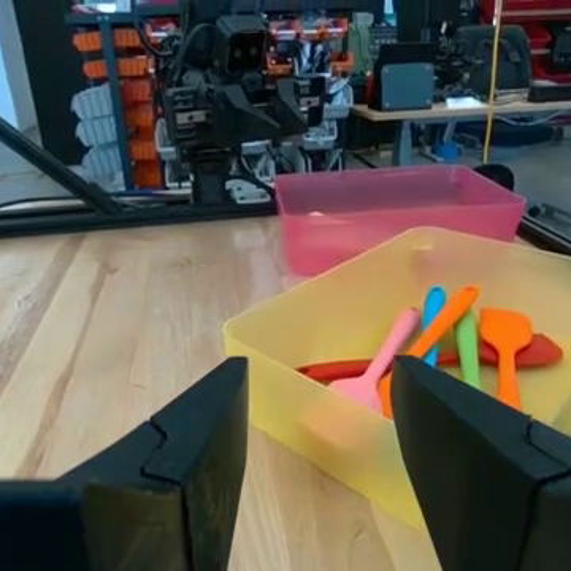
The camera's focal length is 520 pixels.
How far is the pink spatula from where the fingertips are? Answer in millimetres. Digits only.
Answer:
245
